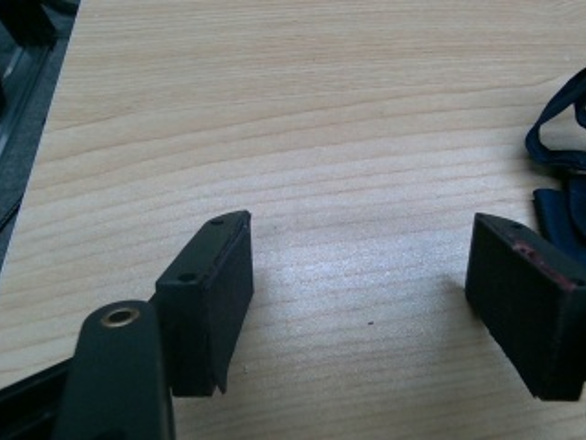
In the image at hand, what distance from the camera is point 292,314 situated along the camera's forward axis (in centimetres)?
10.4

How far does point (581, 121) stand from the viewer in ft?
0.370

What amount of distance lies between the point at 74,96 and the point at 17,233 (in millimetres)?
56

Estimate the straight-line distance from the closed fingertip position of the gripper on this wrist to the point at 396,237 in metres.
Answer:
0.011

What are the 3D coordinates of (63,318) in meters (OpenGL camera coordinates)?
(-0.059, -0.025, -0.106)

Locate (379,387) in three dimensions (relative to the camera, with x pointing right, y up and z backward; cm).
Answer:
(2.1, -4.0, -9.4)

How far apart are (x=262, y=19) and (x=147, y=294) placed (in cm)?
12.1

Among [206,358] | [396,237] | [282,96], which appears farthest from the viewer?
[282,96]

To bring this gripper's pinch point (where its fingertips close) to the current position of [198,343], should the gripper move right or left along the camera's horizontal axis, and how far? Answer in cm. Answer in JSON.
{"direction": "left", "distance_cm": 3.5}

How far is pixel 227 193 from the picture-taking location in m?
0.123

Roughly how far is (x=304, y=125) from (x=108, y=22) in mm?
100

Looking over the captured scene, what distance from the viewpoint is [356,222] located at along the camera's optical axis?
0.116 meters

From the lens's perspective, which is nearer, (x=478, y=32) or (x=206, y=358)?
(x=206, y=358)

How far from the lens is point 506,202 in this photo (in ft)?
0.381

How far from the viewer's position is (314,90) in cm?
14.3

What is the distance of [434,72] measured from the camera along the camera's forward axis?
146mm

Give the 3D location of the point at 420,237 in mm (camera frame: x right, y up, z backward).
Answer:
(37, -5, -112)

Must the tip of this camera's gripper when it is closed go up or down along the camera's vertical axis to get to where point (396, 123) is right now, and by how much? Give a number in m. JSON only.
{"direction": "up", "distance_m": 0.040}

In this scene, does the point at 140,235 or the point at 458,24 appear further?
the point at 458,24

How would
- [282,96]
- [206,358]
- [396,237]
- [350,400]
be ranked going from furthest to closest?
[282,96], [396,237], [350,400], [206,358]

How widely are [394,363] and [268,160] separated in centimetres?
7.2

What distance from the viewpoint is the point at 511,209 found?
115 mm

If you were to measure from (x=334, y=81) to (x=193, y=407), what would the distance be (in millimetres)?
115

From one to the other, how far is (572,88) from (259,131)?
0.321 feet

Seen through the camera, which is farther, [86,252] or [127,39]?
[127,39]

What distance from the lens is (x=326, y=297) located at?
105 millimetres

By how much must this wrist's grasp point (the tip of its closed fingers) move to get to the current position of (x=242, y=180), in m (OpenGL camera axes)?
(-0.034, 0.019, -0.014)
